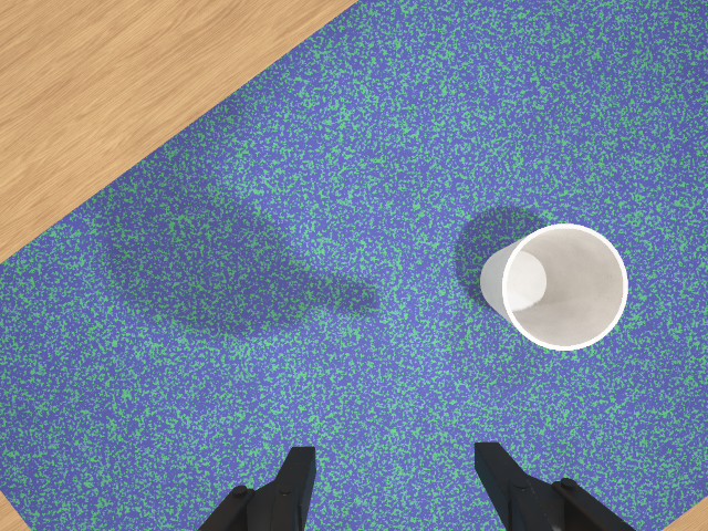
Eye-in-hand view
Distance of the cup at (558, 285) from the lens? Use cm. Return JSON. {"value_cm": 33.4}
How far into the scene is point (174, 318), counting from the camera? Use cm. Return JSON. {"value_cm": 34.7}
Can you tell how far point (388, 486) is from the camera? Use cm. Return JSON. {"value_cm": 35.2}
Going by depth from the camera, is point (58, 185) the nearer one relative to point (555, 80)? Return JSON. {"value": false}
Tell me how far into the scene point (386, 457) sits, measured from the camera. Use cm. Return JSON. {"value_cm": 35.1}
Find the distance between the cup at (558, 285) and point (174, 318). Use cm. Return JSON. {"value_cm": 33.2}
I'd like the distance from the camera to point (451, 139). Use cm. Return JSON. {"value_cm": 35.0}
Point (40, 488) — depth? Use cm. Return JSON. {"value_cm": 34.6}
